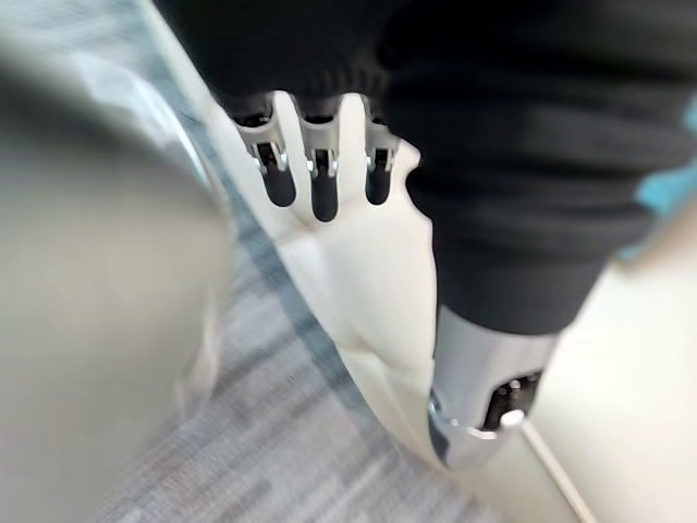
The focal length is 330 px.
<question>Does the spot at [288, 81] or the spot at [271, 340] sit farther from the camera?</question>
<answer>The spot at [271, 340] is more distant.</answer>
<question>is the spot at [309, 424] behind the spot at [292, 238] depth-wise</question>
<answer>yes</answer>
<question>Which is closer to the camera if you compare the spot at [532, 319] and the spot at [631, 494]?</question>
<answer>The spot at [532, 319] is in front.</answer>
